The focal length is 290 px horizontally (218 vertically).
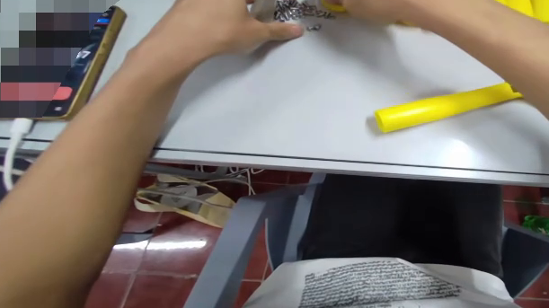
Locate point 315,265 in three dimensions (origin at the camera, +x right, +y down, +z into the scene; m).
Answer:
(0.071, 0.227, 0.481)

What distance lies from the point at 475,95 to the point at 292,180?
36.46 inches

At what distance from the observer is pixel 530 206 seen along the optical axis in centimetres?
86.3

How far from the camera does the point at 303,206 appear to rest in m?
0.642

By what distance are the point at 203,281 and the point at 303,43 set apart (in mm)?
411

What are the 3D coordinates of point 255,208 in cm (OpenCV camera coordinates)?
(-1.9, 10.7, 49.2)

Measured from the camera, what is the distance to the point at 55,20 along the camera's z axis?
0.356 metres

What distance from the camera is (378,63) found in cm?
26.1

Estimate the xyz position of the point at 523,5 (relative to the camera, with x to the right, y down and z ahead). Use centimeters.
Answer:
(24.6, -20.2, 20.9)

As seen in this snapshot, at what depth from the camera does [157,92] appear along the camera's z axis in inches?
9.61

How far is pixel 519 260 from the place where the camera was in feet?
1.477

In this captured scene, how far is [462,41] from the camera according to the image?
15.4cm

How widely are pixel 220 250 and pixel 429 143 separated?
354 mm

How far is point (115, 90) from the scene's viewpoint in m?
0.241

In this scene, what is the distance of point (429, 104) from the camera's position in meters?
0.217
